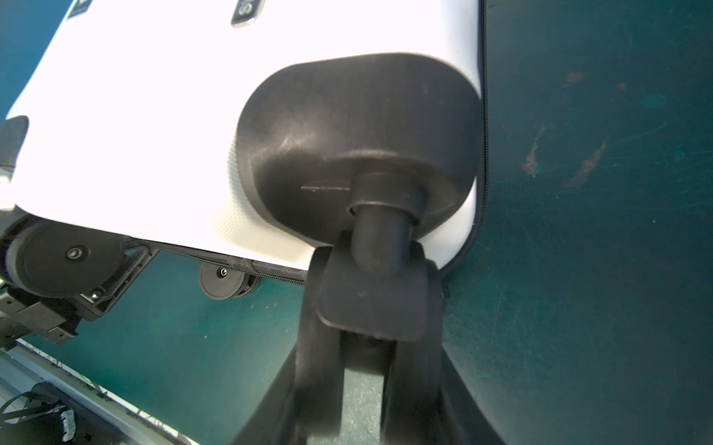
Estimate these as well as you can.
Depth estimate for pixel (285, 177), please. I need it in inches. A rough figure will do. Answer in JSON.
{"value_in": 3}
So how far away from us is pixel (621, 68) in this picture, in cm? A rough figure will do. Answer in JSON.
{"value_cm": 25}
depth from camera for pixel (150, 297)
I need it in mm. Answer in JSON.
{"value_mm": 369}
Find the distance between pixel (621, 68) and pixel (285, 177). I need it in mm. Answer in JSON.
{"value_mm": 367}
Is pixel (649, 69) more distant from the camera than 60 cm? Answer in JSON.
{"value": false}
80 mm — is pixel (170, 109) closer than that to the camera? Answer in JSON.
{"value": false}
